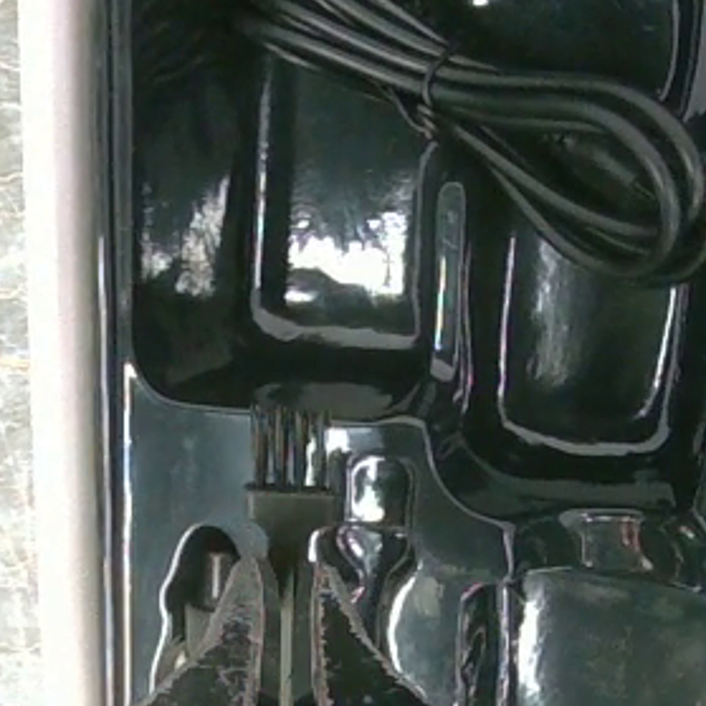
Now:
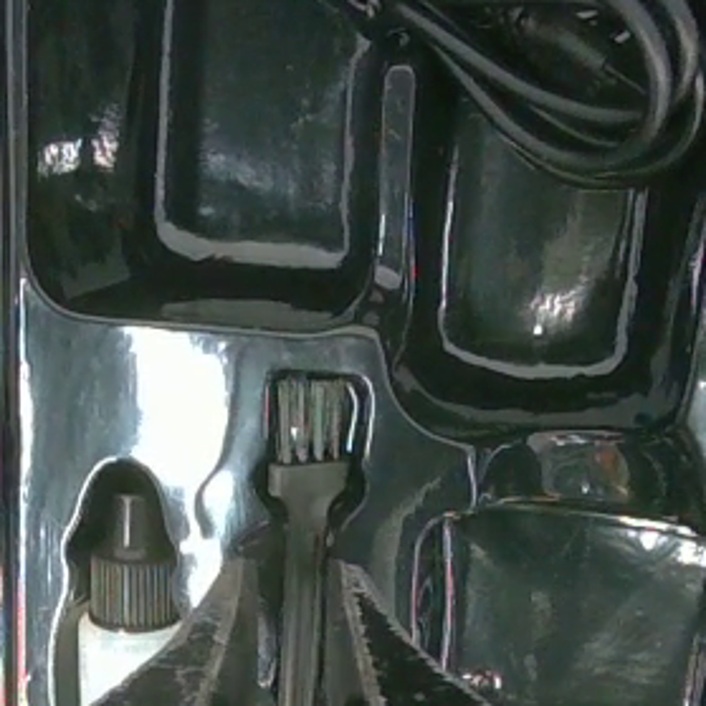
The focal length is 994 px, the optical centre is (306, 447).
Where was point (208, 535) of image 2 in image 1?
hidden
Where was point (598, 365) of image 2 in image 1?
[646, 443]
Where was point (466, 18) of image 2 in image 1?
[513, 139]
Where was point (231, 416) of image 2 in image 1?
hidden
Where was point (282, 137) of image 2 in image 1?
[361, 233]
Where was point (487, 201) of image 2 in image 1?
[540, 293]
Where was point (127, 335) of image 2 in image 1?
[214, 419]
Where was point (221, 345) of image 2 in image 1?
hidden
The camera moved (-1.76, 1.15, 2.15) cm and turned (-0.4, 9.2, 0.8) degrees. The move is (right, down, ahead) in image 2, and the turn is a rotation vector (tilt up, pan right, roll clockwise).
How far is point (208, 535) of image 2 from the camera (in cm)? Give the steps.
Same point in image 1: hidden, so can't triangulate
Depth ≈ 15.7 cm
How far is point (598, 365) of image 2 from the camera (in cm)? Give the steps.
Same point in image 1: (646, 443)
Lens distortion: small
Without the rotation = (646, 443) rotated by (0.4, -9.2, -0.8) degrees = (475, 433)
Shift in x = 475 - 598 = -123 px
Pixels from centre = 475 - 306 = 169 px
Depth = (focal length × move right - pixels from centre × move ahead) / shift = (994 × (-1.76) - 169 × 2.15) / (-123) = (-1749.44 - 363.35) / (-123) = -2112.79 / (-123) = 17.2 cm
